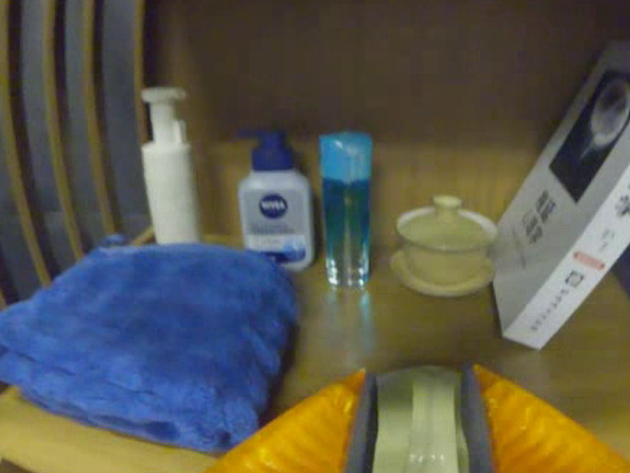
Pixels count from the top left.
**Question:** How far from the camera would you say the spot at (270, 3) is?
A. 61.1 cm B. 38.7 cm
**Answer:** B

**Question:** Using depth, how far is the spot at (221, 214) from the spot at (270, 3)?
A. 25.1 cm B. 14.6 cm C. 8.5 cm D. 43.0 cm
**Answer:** A

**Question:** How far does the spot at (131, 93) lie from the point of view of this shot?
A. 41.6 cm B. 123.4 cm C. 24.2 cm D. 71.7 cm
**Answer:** A

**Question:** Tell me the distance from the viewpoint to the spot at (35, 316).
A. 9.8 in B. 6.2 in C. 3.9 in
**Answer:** A

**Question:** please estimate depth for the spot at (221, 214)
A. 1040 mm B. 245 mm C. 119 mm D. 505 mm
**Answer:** D

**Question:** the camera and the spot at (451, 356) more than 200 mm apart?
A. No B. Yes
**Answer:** B

